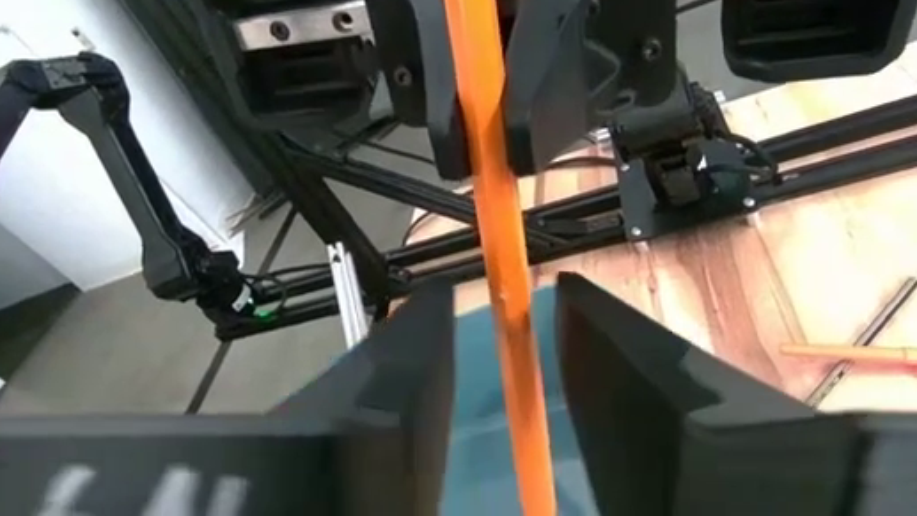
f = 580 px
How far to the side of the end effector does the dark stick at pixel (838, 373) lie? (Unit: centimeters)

26.5 centimeters right

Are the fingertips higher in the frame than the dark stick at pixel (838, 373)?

Yes

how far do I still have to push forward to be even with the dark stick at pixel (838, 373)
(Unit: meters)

About 0.246 meters

